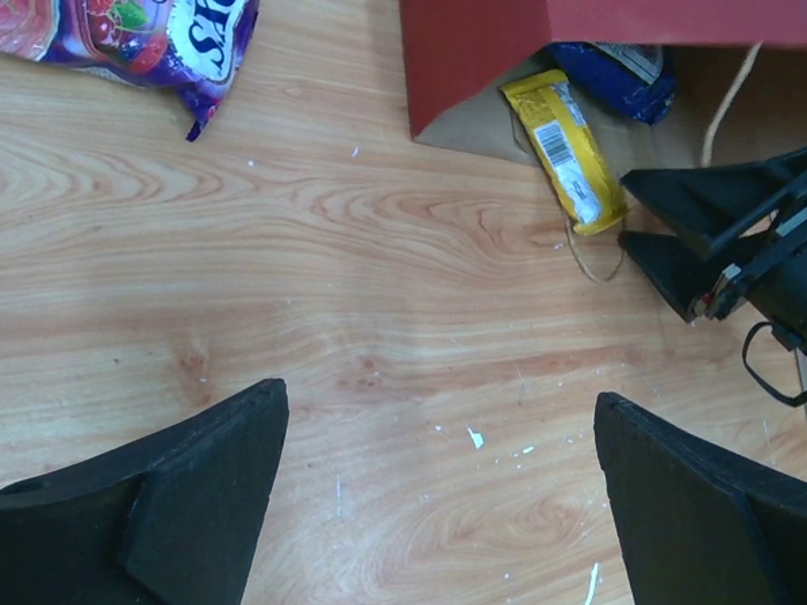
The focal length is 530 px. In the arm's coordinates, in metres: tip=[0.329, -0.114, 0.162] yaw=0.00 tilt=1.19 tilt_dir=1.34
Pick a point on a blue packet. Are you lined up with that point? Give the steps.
Blue packet: at (631, 77)
Going straight down, the gripper lands at: (297, 425)
Error right in the image ≈ 0.217 m
Error up in the image ≈ 0.272 m
Image right, in the arm's axes = (cos(yaw), sin(yaw)) = (cos(0.00), sin(0.00)) = (1.000, 0.000)
Image up, in the arm's axes = (-sin(yaw), cos(yaw)) = (0.000, 1.000)
Move = error right · image right + error up · image up = 0.217 · (1.000, 0.000) + 0.272 · (0.000, 1.000) = (0.217, 0.272) m
New position = tip + move = (0.329, -0.114) + (0.217, 0.272) = (0.546, 0.158) m
Length of the move = √(0.217² + 0.272²) = 0.348 m
Lined up (within 0.02 m)? 0.348 ≥ 0.02, so no
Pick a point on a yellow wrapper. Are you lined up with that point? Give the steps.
Yellow wrapper: at (590, 192)
Going straight down, the gripper lands at: (297, 425)
Error right in the image ≈ 0.193 m
Error up in the image ≈ 0.179 m
Image right, in the arm's axes = (cos(yaw), sin(yaw)) = (cos(0.00), sin(0.00)) = (1.000, 0.000)
Image up, in the arm's axes = (-sin(yaw), cos(yaw)) = (0.000, 1.000)
Move = error right · image right + error up · image up = 0.193 · (1.000, 0.000) + 0.179 · (0.000, 1.000) = (0.193, 0.179) m
New position = tip + move = (0.329, -0.114) + (0.193, 0.179) = (0.522, 0.065) m
Length of the move = √(0.193² + 0.179²) = 0.263 m
Lined up (within 0.02 m)? 0.263 ≥ 0.02, so no
